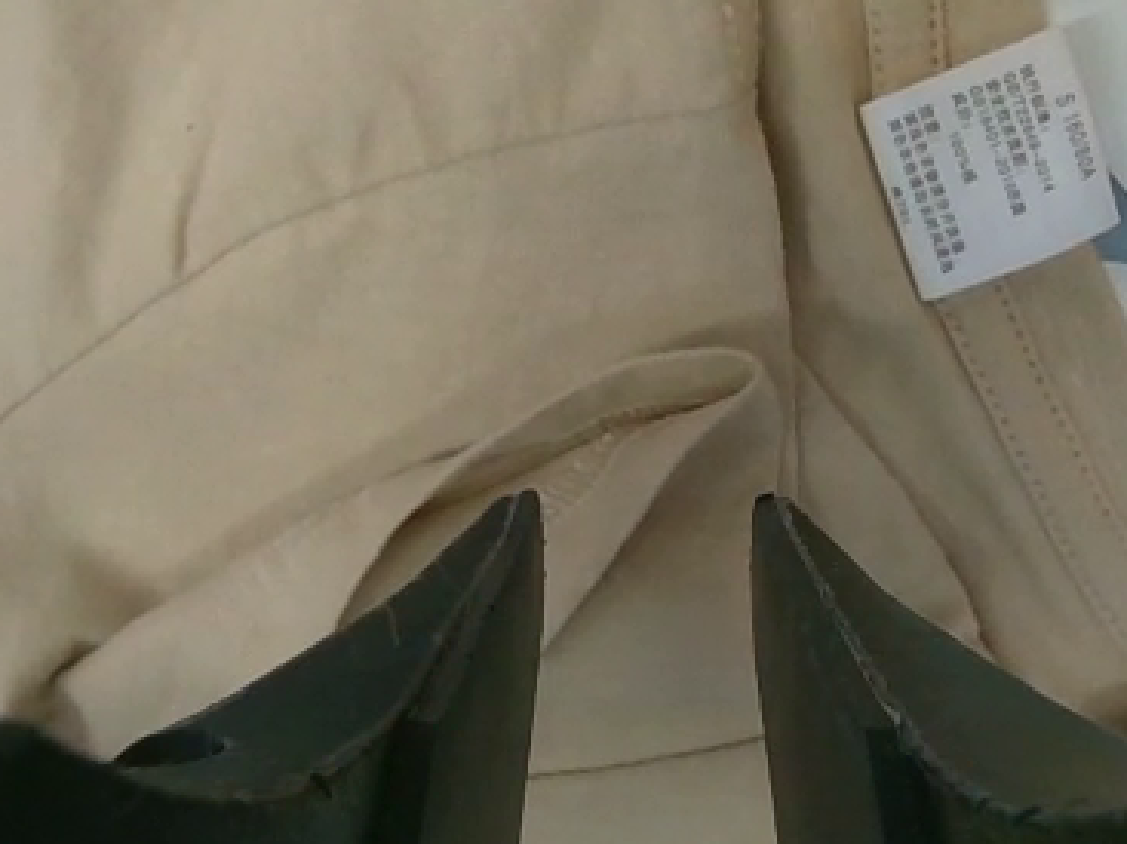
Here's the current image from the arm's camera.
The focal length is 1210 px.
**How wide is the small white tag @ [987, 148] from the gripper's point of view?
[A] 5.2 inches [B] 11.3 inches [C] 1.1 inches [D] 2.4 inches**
C

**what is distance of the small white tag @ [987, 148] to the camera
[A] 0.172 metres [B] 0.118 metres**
A

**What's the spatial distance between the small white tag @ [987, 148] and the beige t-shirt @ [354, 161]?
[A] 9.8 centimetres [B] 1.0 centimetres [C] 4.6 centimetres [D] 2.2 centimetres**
A

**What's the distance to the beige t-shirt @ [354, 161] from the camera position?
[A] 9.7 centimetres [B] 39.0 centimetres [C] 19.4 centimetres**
C

